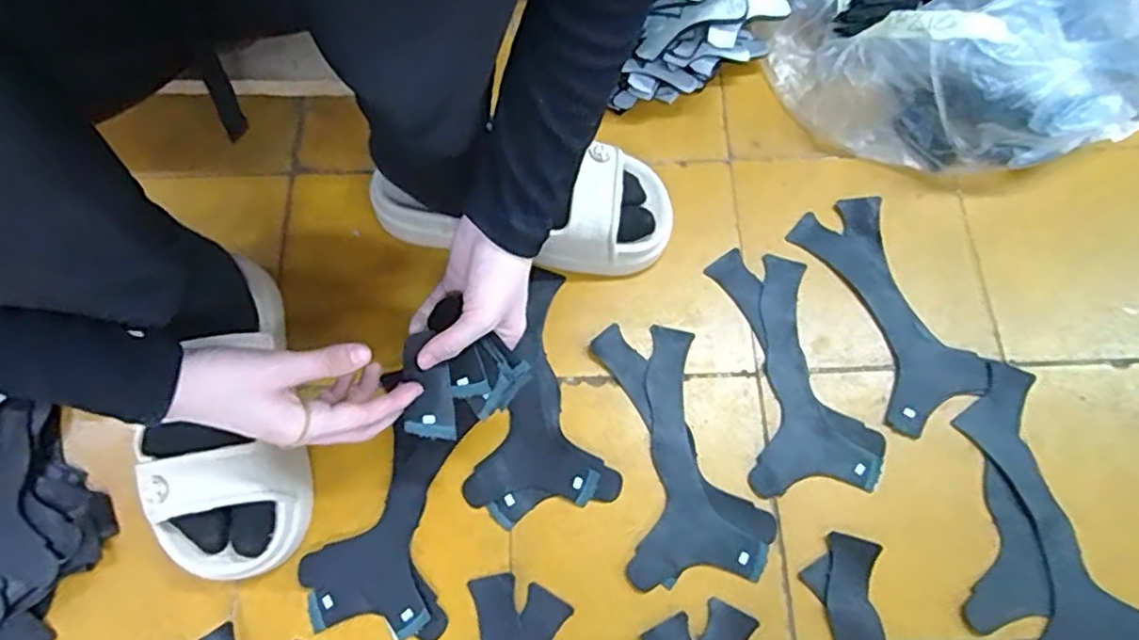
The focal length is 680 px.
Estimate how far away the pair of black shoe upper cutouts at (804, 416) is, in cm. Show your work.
Edge pixels: (731, 250), (782, 494)
Physical span: about 20.2 cm
Span in pixels = sqrt((782 - 731)^2 + (494 - 250)^2) = 249 px
Depth = focal length * physical span / span in pixels = 680 * 20.2 / 249 = 55.2 cm
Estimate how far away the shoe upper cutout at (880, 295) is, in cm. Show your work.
Edge pixels: (806, 213), (935, 410)
Physical span: about 19.4 cm
Span in pixels = sqrt((935 - 806)^2 + (410 - 213)^2) = 235 px
Depth = focal length * physical span / span in pixels = 680 * 19.4 / 235 = 56.1 cm
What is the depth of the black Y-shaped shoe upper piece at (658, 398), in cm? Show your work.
Edge pixels: (617, 325), (658, 586)
Physical span: about 20.7 cm
Span in pixels = sqrt((658 - 617)^2 + (586 - 325)^2) = 264 px
Depth = focal length * physical span / span in pixels = 680 * 20.7 / 264 = 53.3 cm
